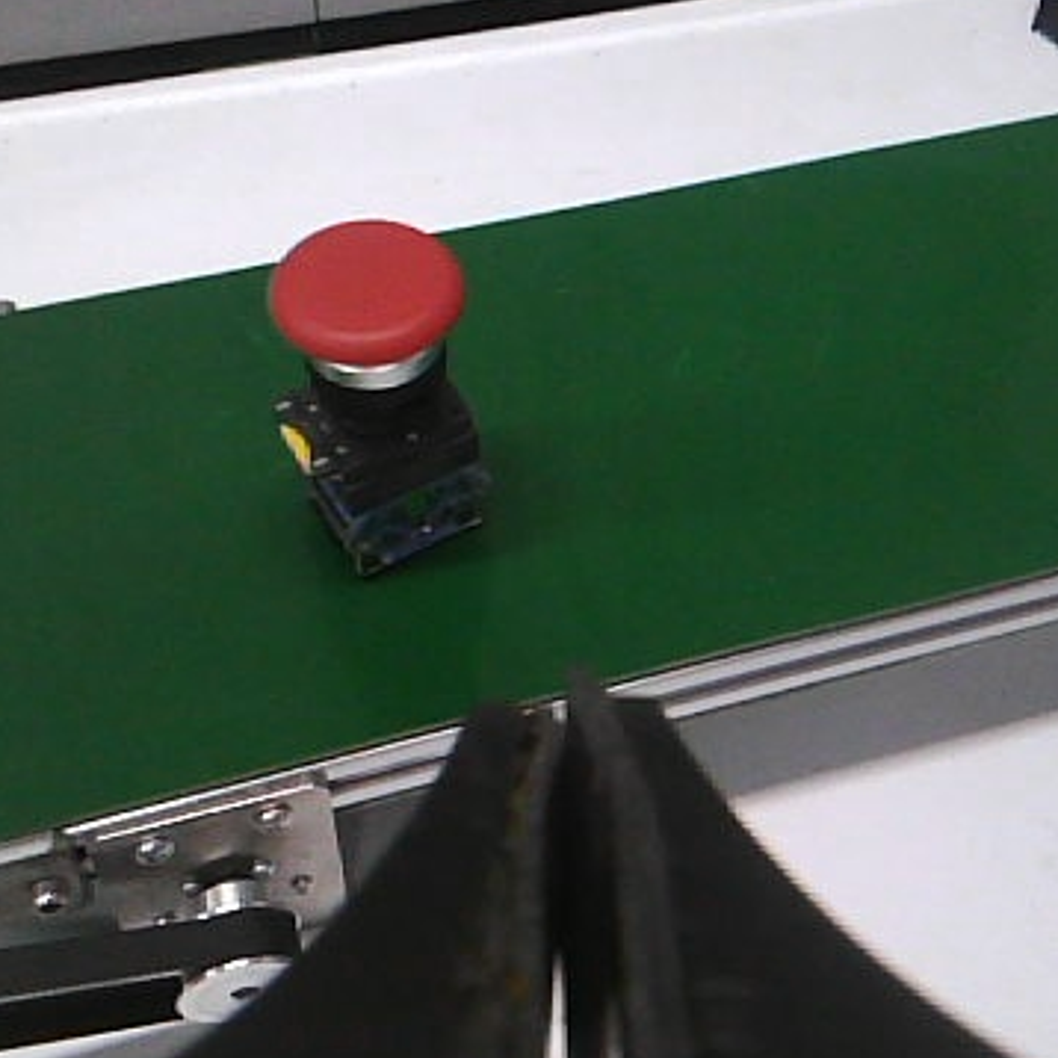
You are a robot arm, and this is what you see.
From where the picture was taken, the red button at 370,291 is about 28 cm away.
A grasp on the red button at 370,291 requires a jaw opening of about 4 cm.
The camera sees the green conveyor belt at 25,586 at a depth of 33 cm.
